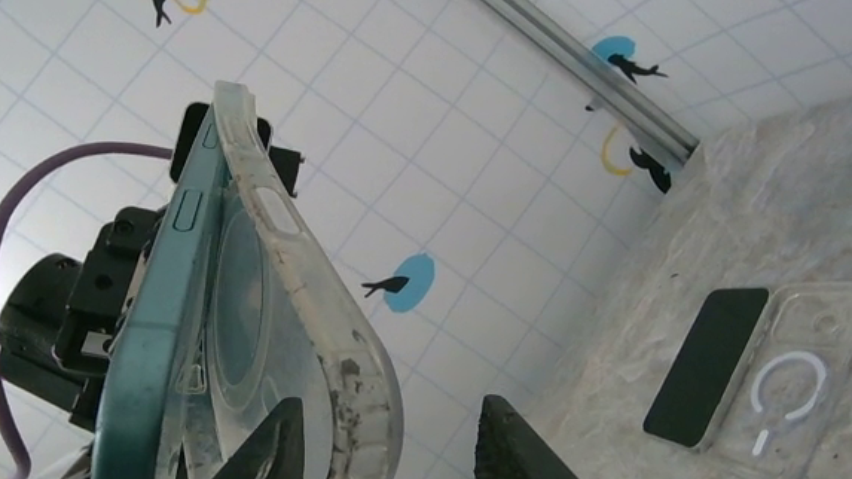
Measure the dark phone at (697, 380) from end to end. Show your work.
Real size: about 14.3 cm
Endpoints: (668, 440), (743, 289)
Size in pixels = sqrt((743 - 668)^2 + (440 - 289)^2) = 169 px
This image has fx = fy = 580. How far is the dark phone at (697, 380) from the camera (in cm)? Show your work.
Depth = focal length * real size / size in pixels = 580 * 14.3 / 169 = 49.1 cm
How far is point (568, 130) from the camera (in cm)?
79.6
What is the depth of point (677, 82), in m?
0.718
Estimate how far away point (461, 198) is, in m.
0.768
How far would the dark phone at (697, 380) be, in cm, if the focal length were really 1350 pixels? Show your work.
Depth = focal length * real size / size in pixels = 1350 * 14.3 / 169 = 114.2 cm
